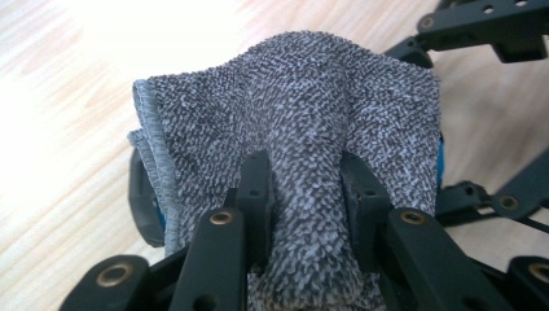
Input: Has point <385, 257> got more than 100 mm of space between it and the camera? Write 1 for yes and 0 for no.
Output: 0
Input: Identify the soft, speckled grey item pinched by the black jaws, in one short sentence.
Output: It is a grey cloth.
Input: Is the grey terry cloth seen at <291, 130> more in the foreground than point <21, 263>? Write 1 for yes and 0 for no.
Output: 1
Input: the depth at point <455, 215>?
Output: 111 mm
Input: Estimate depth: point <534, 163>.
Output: 96 mm
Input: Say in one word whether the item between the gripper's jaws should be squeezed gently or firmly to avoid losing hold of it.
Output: Firmly
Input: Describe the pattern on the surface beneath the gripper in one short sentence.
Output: It has a light wood-grain pattern.
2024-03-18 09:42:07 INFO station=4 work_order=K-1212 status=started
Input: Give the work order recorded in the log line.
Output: K-1212
